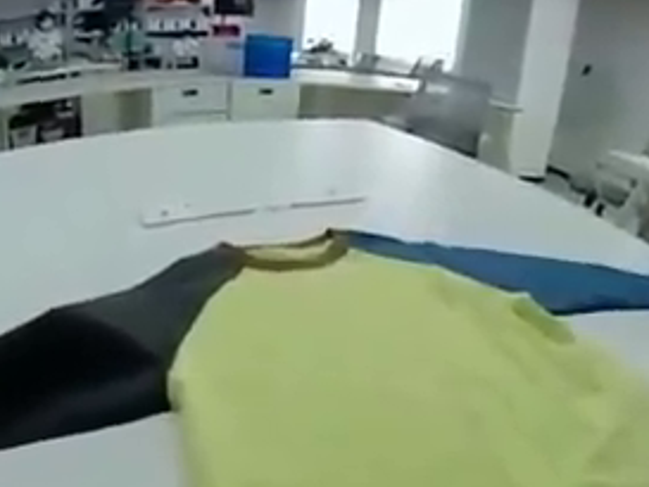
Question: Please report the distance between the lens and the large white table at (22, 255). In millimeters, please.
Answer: 463 mm

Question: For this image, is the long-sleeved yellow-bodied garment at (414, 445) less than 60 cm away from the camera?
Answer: yes

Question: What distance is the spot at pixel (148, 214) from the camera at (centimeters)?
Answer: 57.3 cm

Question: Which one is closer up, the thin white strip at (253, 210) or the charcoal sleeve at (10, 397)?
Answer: the charcoal sleeve

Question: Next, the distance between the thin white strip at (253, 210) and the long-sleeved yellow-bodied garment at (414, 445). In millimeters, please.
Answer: 402 mm

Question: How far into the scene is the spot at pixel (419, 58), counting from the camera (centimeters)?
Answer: 578.4 cm

